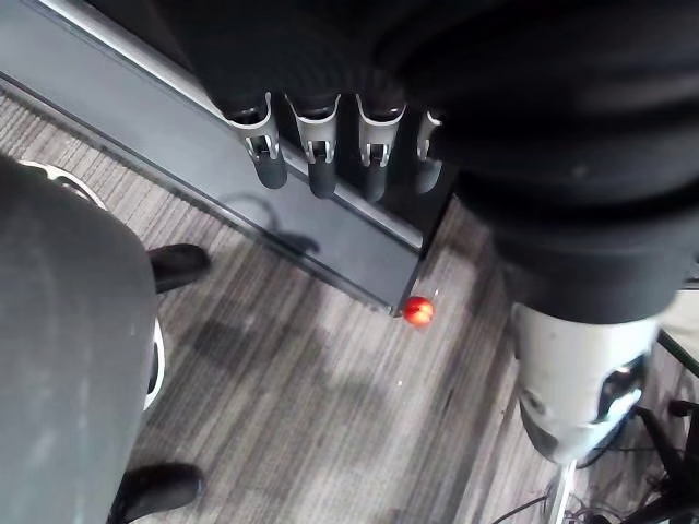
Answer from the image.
### Measure the straight-line distance from the small red ball at 417,310 to the striped floor at 327,415.
~27.6 cm.

### Looking at this photo, what's the depth of the small red ball at 417,310?
~68.9 cm.

### Which of the spot at pixel 134,63 and the spot at pixel 364,370 is the camera farther from?
The spot at pixel 364,370.

### Looking at this photo, what's the depth of the spot at pixel 635,79?
~4.8 cm.

### Need depth of the striped floor at 327,415 from the camera.
~65.0 cm.

